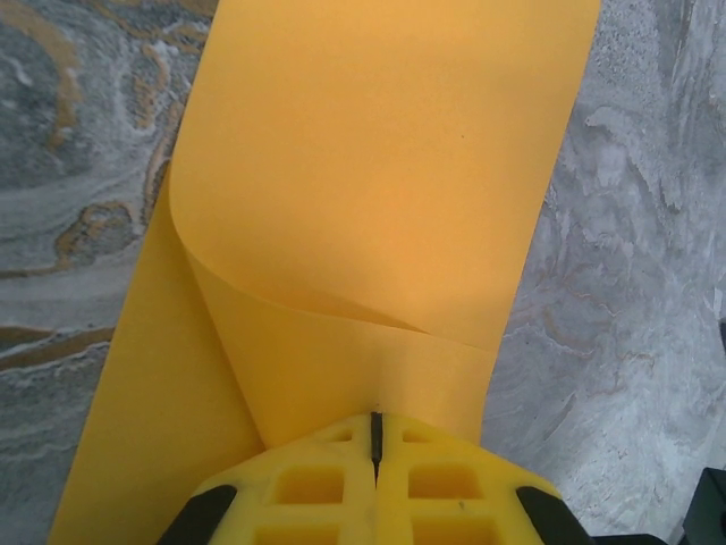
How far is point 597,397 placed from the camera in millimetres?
185

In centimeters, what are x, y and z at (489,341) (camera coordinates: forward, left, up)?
(12.1, -3.3, -1.8)

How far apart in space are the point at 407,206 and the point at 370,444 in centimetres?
4.7

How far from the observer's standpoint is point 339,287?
0.084 metres

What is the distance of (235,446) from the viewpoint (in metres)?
0.075

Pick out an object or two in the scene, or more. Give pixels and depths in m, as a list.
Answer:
- sheet (374, 193): 0.086 m

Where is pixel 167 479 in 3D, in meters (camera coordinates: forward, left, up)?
(0.067, 0.031, -0.031)

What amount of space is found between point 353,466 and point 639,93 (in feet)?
0.557

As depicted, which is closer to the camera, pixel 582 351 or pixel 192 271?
pixel 192 271

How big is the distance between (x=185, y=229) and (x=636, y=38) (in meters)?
0.170

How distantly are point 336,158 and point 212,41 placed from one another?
2.6 centimetres

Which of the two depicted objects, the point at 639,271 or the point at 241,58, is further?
the point at 639,271

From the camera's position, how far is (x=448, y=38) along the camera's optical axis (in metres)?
0.094

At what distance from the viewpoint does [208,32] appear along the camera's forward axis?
0.201 ft

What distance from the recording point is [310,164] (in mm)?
76

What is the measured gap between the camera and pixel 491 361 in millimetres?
123

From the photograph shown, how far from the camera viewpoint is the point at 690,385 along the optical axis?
299 millimetres

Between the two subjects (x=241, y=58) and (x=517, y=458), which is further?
(x=517, y=458)
